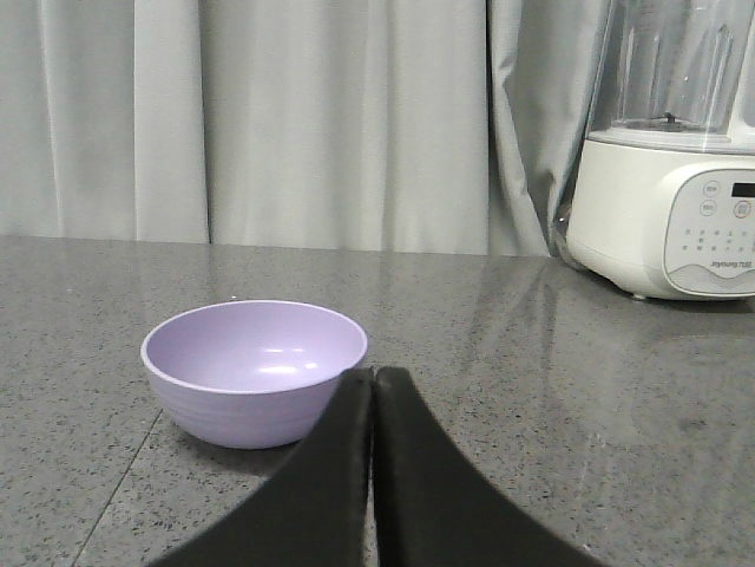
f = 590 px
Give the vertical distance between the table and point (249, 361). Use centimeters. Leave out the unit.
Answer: 2.5
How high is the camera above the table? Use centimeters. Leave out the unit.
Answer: 20.9
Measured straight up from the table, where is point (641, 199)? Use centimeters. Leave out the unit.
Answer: 11.5
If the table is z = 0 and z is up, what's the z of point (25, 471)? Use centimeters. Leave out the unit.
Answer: 0.0
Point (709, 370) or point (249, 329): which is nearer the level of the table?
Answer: point (709, 370)
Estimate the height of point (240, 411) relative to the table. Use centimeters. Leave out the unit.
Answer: 4.7
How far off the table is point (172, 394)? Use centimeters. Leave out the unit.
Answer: 5.0
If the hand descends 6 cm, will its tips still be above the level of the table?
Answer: Yep
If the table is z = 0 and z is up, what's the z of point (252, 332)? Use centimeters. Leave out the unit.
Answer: 4.2
